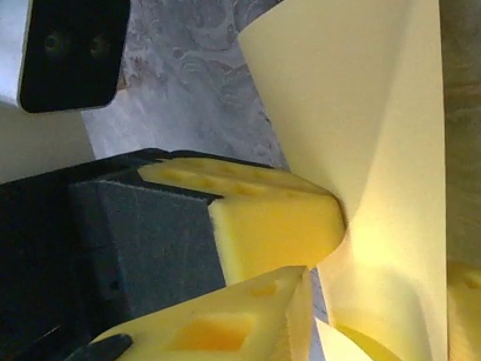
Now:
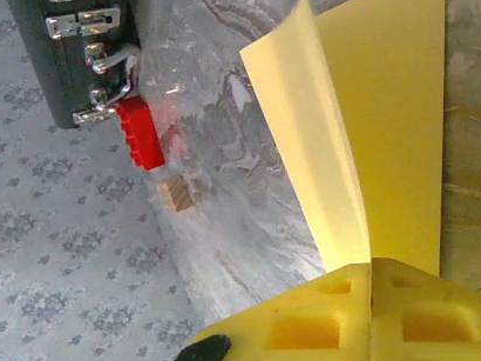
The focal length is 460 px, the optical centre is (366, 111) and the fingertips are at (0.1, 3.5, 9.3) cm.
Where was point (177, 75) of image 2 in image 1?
out of view
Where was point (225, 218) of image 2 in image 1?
[172, 115]
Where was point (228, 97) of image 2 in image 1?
out of view
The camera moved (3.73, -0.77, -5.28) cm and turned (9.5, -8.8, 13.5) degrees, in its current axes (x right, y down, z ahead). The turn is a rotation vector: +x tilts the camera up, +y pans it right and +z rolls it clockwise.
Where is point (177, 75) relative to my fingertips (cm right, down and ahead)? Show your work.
In image 1: out of view, so can't triangulate
Depth by eye ~ 29.7 cm
Right of the camera = (x - centre x) * depth / focal length = (177 - 366) * 29.7 / 460 = -12.2 cm
Down from the camera = (y - centre y) * depth / focal length = (75 - 111) * 29.7 / 460 = -2.3 cm
From the fingertips = (right, down, depth) - fingertips = (-12.2, -2.3, 29.7) - (0.1, 3.5, 9.3) = (-12.3, -5.8, 20.4) cm
Between the fingers? no
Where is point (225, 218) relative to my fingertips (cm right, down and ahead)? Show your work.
In image 1: (172, 115)
Lens distortion: small
With the camera's turn undone = (172, 115) rotated by (-9.5, 8.8, -13.5) degrees = (262, 226)
Disparity in x = 262 - 225 = 37 px
Pixels from centre = 262 - 366 = -104 px
Depth = (focal length * move right - pixels from centre * move ahead) / disparity = (460 * 3.73 - (-104) * (-5.28)) / 37 = (1715.8 - 549.12) / 37 = 1166.68 / 37 = 31.5 cm
Right of the camera = (x - centre x) * depth / focal length = (225 - 366) * 31.5 / 460 = -9.7 cm
Down from the camera = (y - centre y) * depth / focal length = (218 - 111) * 31.5 / 460 = 7.3 cm
From the fingertips = (right, down, depth) - fingertips = (-9.7, 7.3, 31.5) - (0.1, 3.5, 9.3) = (-9.8, 3.8, 22.2) cm
Between the fingers? no
